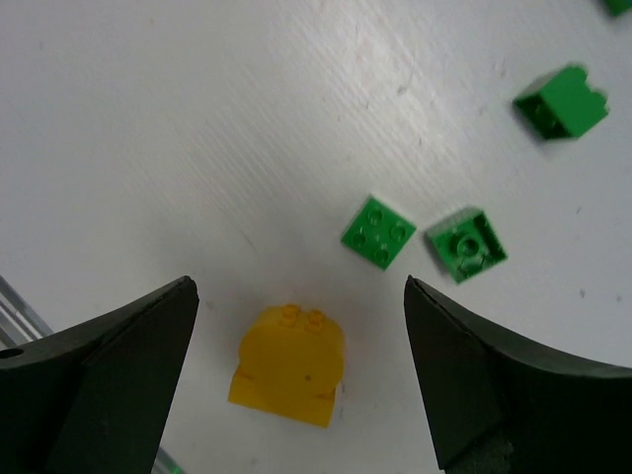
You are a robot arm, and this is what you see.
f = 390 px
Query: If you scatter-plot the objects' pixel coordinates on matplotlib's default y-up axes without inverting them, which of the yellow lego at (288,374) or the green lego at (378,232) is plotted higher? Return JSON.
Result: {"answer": "the yellow lego"}
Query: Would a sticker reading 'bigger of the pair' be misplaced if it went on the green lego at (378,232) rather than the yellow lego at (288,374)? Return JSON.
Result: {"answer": "yes"}
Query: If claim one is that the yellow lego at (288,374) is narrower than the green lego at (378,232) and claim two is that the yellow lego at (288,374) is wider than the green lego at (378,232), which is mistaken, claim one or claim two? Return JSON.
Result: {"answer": "claim one"}
